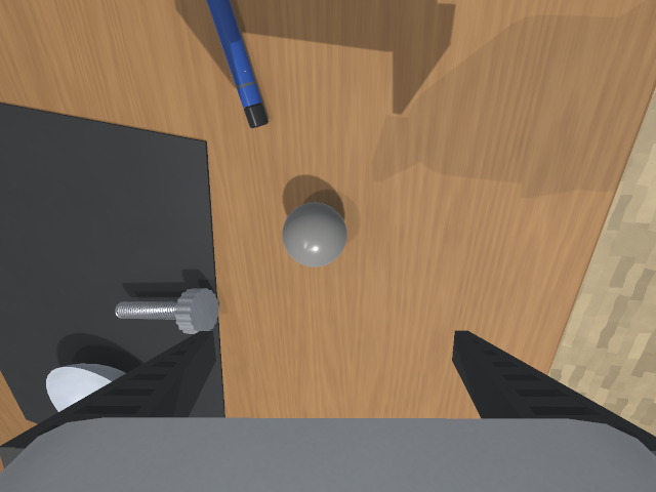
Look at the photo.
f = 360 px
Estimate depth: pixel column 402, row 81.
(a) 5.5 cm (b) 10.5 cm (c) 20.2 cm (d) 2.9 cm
c
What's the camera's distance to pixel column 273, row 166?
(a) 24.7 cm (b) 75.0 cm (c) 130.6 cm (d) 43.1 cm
a
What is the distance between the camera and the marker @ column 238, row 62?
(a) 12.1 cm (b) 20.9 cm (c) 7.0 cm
b
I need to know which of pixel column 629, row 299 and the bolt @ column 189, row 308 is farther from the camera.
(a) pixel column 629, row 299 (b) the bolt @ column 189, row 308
a
